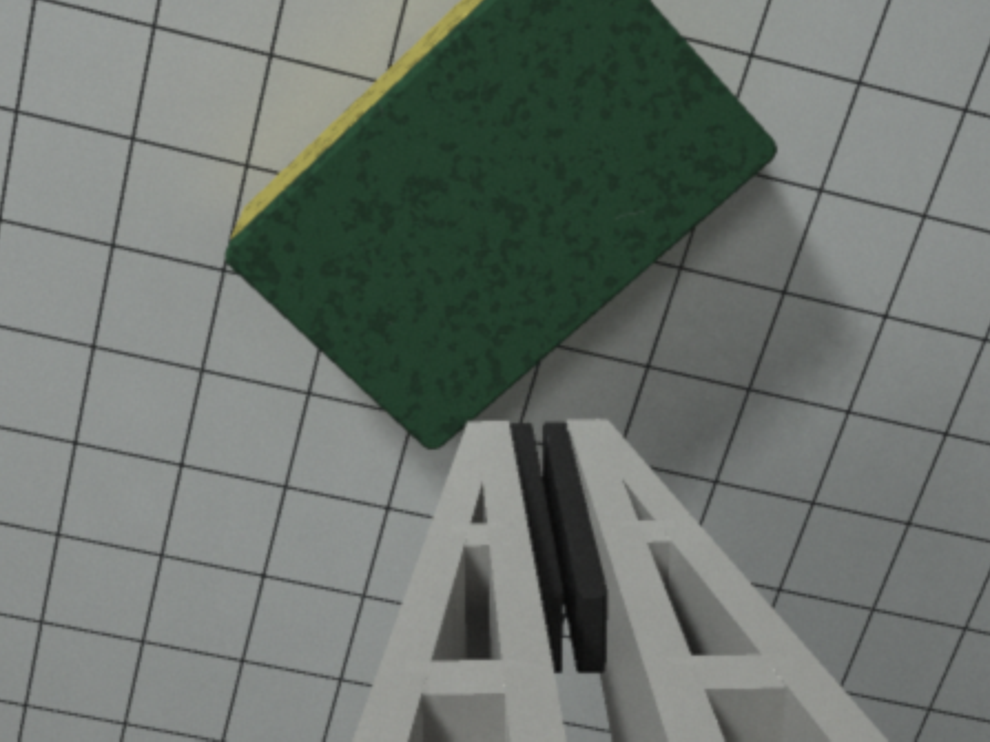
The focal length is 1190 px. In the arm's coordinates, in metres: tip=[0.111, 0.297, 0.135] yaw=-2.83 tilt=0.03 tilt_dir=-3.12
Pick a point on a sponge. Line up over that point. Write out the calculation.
Sponge: pixel (497, 184)
Where the gripper would land: (475, 193)
Offset right in the picture ≈ 0.004 m
Offset up in the picture ≈ 0.001 m
Picture right, in the arm's axes = (cos(yaw), sin(yaw)) = (cos(-2.83), sin(-2.83)) = (-0.952, -0.307)
Picture up, in the arm's axes = (-sin(yaw), cos(yaw)) = (0.307, -0.952)
Move = offset right × picture right + offset up × picture up = 0.004 × (-0.952, -0.307) + 0.001 × (0.307, -0.952) = (-0.004, -0.002) m
New position = tip + move = (0.111, 0.297) + (-0.004, -0.002) = (0.107, 0.295) m
Length of the move = √((-0.004)² + (-0.002)²) = 0.004 m
Lined up to begin with (within 0.02 m)? 0.004 < 0.02, so yes
